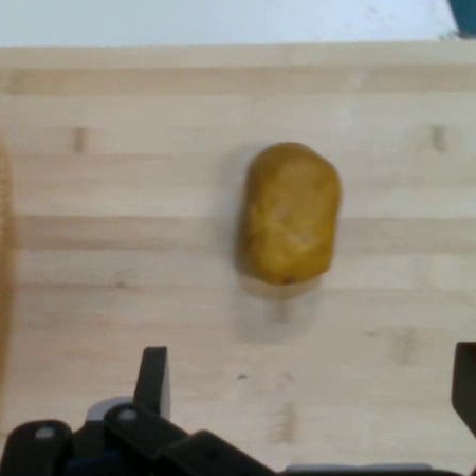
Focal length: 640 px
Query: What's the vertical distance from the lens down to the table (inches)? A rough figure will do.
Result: 15 in.
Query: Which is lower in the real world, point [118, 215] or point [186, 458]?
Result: Point [118, 215].
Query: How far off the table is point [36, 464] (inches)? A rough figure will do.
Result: 11 in.
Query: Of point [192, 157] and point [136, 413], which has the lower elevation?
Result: Point [192, 157].
